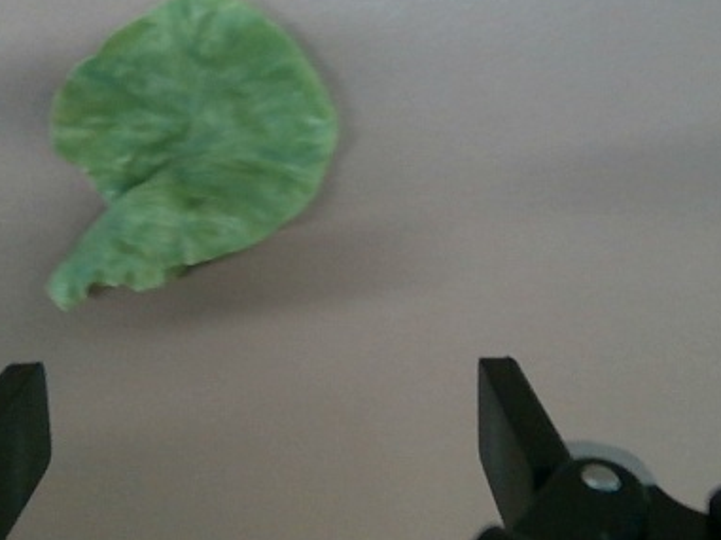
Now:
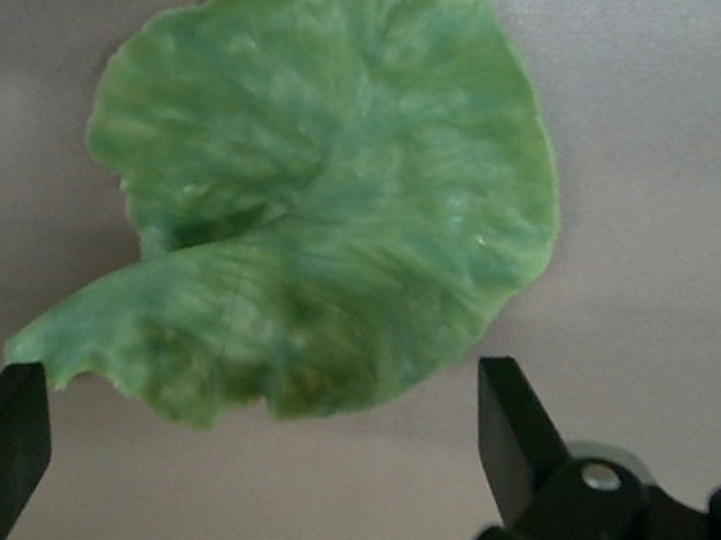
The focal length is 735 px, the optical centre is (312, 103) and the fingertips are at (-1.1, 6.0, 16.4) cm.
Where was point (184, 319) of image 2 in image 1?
[133, 230]
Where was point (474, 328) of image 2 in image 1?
[305, 191]
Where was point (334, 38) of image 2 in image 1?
[169, 50]
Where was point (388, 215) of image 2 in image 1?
[233, 139]
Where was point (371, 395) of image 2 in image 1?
[246, 239]
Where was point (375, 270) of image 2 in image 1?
[235, 172]
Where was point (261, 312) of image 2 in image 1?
[169, 209]
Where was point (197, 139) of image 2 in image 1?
[115, 130]
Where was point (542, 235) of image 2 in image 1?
[328, 124]
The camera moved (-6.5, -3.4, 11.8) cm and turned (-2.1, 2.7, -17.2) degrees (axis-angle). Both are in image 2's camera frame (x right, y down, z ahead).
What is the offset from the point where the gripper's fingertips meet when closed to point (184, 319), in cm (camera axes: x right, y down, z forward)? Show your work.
In image 1: (133, 230)
Lens distortion: small
Without the rotation = (133, 230) rotated by (2.1, -2.7, 17.2) degrees = (71, 140)
Parallax in y = 140 - 319 = -179 px
Pixels from centre = 140 - 103 = 37 px
Depth = (focal length · move down - pixels from centre · move ahead) / parallax = (735 · (-3.4) - 37 · 11.8) / (-179) = (-2499 - 436.6) / (-179) = -2935.6 / (-179) = 16.4 cm
Right of the camera = (x - centre x) · depth / focal length = (184 - 312) · 16.4 / 735 = -2.9 cm
Down from the camera = (y - centre y) · depth / focal length = (319 - 103) · 16.4 / 735 = 4.8 cm
Offset = (right, down, depth) - fingertips = (-2.9, 4.8, 16.4) - (-1.1, 6.0, 16.4) = (-1.8, -1.2, 0.0) cm
Would closing now pinch that exact spot? maybe
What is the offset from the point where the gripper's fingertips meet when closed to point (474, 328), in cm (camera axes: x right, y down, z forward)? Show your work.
In image 1: (305, 191)
Lens distortion: small
Without the rotation = (305, 191) rotated by (2.1, -2.7, 17.2) degrees = (249, 153)
Parallax in x = 249 - 474 = -225 px
Pixels from centre = 249 - 312 = -63 px
Depth = (focal length · move right - pixels from centre · move ahead) / parallax = (735 · (-6.5) - (-63) · 11.8) / (-225) = (-4777.5 - (-743.4)) / (-225) = -4034.1 / (-225) = 17.9 cm
Right of the camera = (x - centre x) · depth / focal length = (474 - 312) · 17.9 / 735 = 3.9 cm
Down from the camera = (y - centre y) · depth / focal length = (328 - 103) · 17.9 / 735 = 5.5 cm
Offset = (right, down, depth) - fingertips = (3.9, 5.5, 17.9) - (-1.1, 6.0, 16.4) = (5.0, -0.5, 1.5) cm
Would closing now pinch that exact spot? no
